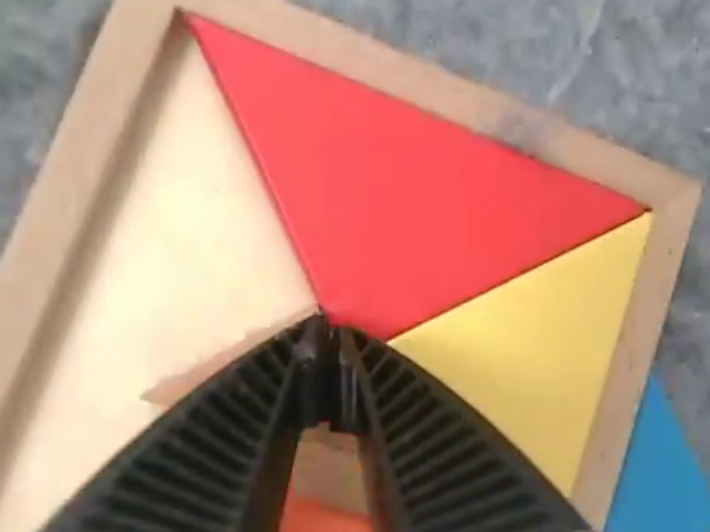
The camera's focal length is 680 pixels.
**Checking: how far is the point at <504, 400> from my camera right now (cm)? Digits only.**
13.1

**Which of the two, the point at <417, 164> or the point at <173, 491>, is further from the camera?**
point at <417, 164>

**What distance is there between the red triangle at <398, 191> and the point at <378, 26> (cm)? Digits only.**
3.7

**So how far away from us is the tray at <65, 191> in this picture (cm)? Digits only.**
12.2

